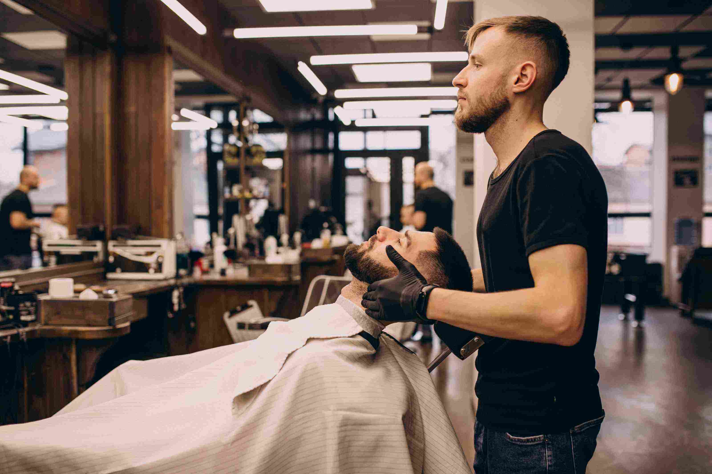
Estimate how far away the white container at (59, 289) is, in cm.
244.1
